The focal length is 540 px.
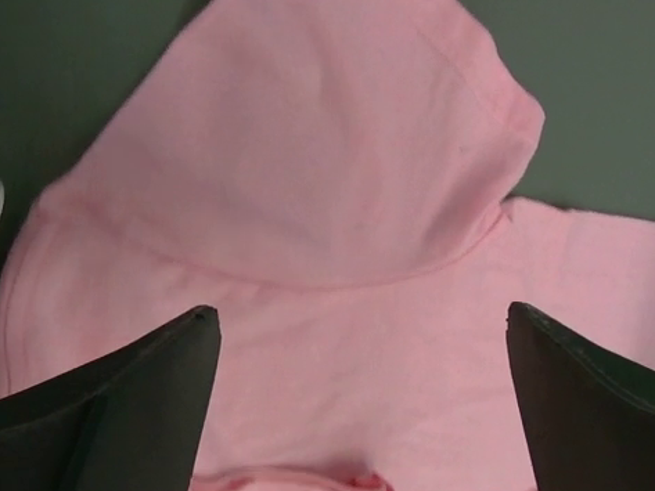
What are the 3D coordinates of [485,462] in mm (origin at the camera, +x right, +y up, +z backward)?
(94, -130, -316)

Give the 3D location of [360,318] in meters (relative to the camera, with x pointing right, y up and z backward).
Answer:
(0.015, -0.033, -0.247)

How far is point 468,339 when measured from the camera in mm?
287

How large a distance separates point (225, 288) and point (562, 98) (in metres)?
0.210

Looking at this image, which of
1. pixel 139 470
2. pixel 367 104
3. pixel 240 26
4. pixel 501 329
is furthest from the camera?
pixel 501 329

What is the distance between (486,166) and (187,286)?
155mm

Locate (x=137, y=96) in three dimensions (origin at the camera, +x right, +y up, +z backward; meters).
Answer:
(-0.062, 0.049, -0.179)

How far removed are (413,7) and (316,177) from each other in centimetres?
8.4

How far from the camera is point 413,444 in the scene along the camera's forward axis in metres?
0.281

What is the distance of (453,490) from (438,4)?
0.846ft

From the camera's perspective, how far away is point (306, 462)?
0.806 feet

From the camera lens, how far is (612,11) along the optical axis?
297 mm

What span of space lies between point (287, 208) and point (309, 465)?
120 millimetres

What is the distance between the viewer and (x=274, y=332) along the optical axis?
22.5 cm

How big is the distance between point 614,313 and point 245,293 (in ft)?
0.892

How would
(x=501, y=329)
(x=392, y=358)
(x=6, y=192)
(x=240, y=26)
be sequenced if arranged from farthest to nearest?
(x=501, y=329) → (x=392, y=358) → (x=240, y=26) → (x=6, y=192)

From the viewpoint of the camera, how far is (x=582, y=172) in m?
0.311

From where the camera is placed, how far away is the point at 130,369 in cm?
9.8

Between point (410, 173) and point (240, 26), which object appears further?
point (410, 173)

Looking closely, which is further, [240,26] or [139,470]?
[240,26]

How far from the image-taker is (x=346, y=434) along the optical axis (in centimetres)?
25.5

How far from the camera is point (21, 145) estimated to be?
0.544ft

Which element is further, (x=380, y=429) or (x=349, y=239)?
(x=380, y=429)
